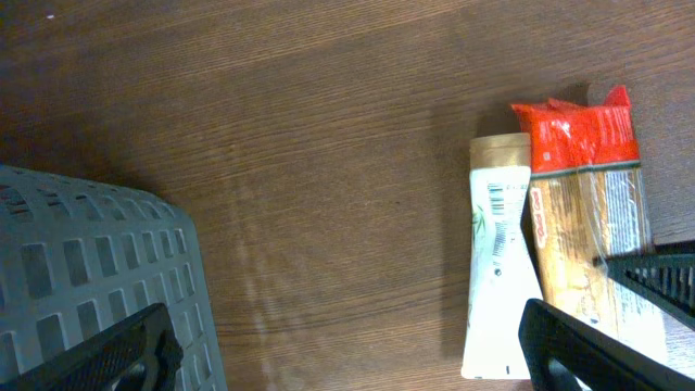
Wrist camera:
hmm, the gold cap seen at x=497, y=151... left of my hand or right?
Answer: Hmm, right.
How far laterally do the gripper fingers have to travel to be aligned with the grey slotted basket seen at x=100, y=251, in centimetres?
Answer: Around 15.2cm left.
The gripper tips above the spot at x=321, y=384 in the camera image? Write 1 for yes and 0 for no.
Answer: 1.
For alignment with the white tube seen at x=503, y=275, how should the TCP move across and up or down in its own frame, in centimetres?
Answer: Shift 13.0cm right and 11.8cm down.
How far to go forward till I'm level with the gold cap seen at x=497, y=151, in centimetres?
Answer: Roughly 20.9cm ahead of the tips.
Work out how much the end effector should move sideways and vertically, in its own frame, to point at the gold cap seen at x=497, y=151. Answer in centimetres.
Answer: It's 12.4cm right and 2.3cm down in the gripper's frame.
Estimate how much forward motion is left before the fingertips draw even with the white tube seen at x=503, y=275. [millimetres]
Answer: 166mm forward.
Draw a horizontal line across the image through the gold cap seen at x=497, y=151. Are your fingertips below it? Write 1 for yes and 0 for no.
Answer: 1.
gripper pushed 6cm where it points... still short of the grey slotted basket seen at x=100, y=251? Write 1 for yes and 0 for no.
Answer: 1
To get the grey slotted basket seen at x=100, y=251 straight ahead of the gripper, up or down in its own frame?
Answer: It's down.
